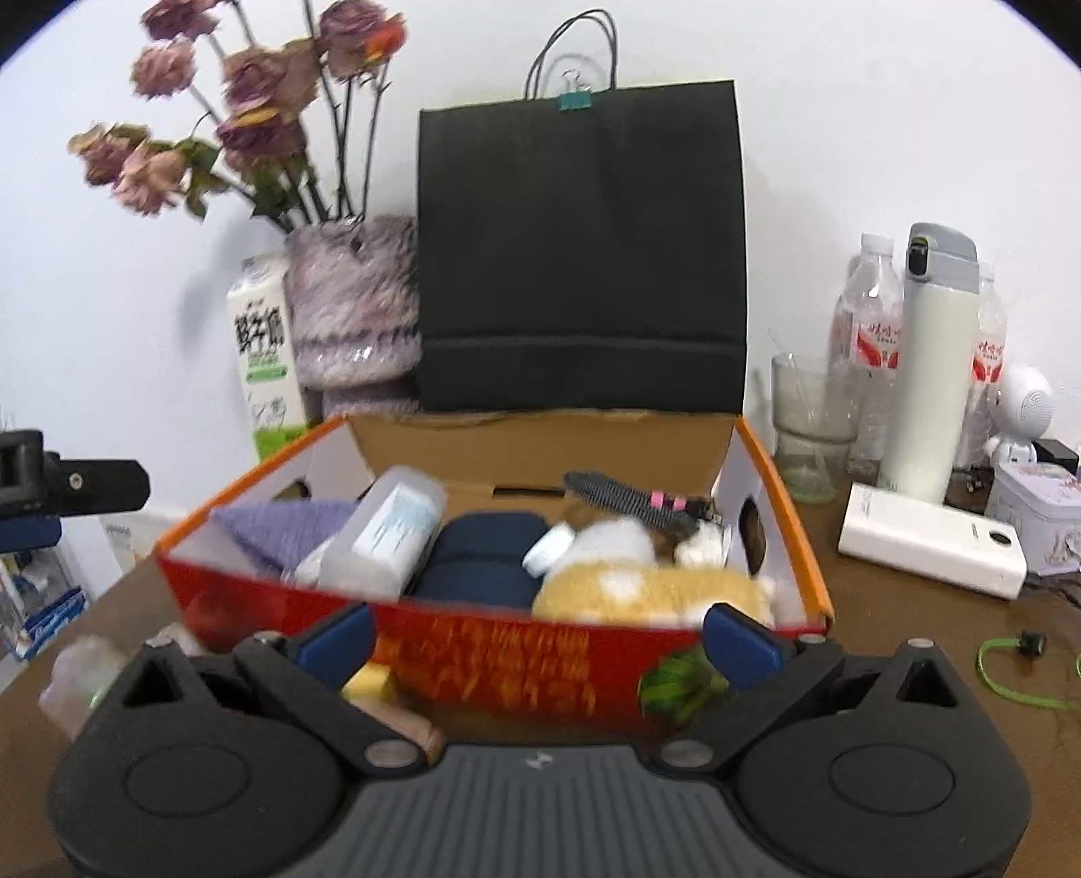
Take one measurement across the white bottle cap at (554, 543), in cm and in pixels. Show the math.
Actual span ≈ 3.2 cm
Edges: (527, 571), (571, 527)
Span in pixels = √((571 - 527)² + (571 - 527)²) = 62 px
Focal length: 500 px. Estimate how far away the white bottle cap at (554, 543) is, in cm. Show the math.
Distance from the camera = focal length · actual span / span in pixels = 500 · 3.2 / 62 = 25.8 cm
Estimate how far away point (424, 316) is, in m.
0.383
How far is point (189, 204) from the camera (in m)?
0.311
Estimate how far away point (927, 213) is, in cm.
33.1
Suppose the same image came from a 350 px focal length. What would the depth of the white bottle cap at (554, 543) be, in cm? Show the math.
Distance from the camera = focal length · actual span / span in pixels = 350 · 3.2 / 62 = 18.1 cm
